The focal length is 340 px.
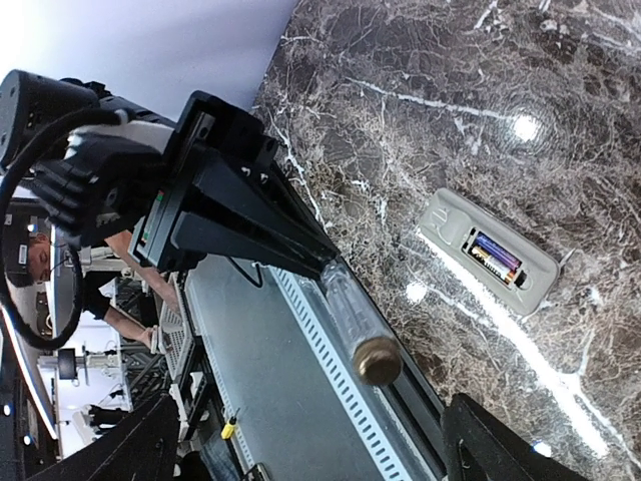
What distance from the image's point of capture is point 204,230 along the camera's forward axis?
6.37 inches

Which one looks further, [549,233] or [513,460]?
[549,233]

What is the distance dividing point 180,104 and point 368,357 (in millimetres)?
686

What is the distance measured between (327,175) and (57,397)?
3546mm

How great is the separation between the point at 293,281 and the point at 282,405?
0.668 ft

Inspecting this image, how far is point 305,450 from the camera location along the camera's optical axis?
1.462ft

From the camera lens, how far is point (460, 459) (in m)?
0.080

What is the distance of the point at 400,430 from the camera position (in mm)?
315

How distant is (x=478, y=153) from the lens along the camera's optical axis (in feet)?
0.897

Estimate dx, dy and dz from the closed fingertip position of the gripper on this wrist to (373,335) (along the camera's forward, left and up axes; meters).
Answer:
(0.005, -0.018, 0.024)

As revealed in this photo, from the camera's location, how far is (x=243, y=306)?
0.625m

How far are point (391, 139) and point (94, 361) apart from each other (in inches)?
135.35

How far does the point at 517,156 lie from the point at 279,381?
0.450 m

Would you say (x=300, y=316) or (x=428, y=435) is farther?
(x=300, y=316)

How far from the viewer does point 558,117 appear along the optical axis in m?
0.211

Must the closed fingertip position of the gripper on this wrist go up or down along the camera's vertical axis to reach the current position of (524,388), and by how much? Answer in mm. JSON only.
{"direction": "down", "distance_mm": 66}

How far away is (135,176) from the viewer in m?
0.116

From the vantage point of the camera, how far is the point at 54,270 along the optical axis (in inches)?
29.60

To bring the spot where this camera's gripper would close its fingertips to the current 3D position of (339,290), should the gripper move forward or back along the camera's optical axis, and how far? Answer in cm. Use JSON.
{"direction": "forward", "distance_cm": 5.2}

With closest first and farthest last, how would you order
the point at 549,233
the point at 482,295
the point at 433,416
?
1. the point at 549,233
2. the point at 482,295
3. the point at 433,416

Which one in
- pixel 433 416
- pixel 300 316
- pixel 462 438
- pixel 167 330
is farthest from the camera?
pixel 167 330

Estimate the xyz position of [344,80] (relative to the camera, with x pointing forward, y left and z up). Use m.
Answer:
(0.428, -0.044, 0.217)

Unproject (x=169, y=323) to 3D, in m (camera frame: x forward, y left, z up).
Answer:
(1.129, 0.504, -0.290)

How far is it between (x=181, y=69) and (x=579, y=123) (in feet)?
2.119

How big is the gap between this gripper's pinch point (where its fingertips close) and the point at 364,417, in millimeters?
315

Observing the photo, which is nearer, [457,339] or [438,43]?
[457,339]

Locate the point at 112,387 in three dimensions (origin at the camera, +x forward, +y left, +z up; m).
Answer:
(2.773, 1.946, -1.427)
